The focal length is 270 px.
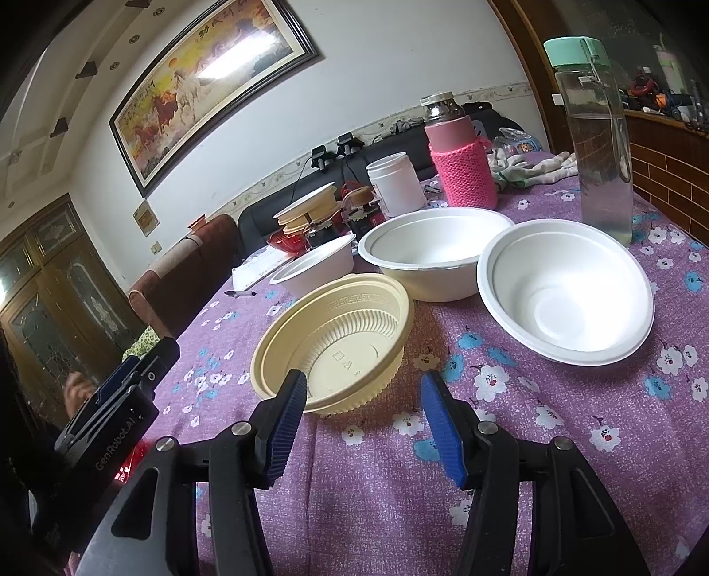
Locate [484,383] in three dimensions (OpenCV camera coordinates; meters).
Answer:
(0.076, 0.049, 0.153)

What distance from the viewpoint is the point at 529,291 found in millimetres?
190

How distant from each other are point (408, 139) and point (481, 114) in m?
0.440

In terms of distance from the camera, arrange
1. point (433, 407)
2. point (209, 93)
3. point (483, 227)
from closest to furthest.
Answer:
point (433, 407) < point (483, 227) < point (209, 93)

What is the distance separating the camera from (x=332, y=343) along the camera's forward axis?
27.5 cm

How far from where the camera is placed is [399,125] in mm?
1328

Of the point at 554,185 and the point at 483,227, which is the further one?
the point at 554,185

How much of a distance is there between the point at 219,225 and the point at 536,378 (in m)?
1.985

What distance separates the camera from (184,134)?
142.6cm

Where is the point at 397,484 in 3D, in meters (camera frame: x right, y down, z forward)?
(0.021, 0.106, 0.136)

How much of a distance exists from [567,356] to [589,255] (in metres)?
0.112

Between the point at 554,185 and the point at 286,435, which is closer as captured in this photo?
the point at 286,435

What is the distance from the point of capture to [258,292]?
0.503 m

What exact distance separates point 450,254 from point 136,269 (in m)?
3.292

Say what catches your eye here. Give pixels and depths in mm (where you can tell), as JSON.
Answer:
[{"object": "tall clear water bottle", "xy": [598, 133]}, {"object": "red dish", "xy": [286, 242], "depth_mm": 507}, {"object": "cream ribbed plastic bowl", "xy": [341, 337], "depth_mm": 275}, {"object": "white jar", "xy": [395, 182], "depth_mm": 439}, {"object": "pink knit-sleeved flask", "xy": [461, 164], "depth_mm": 310}]

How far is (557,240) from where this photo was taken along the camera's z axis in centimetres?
17.4

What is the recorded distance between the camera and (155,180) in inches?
65.09

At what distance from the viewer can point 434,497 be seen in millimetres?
121
